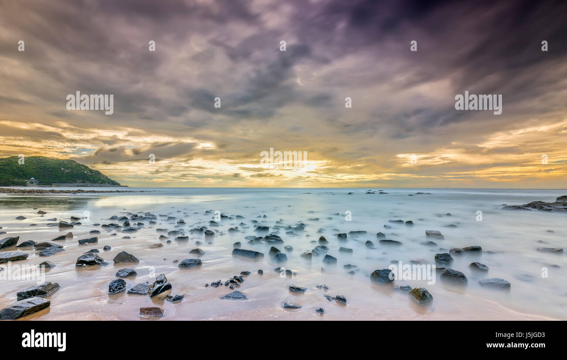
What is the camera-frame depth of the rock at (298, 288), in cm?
445.7
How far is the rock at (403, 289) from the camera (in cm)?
454.7
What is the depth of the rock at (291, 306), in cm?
378.1
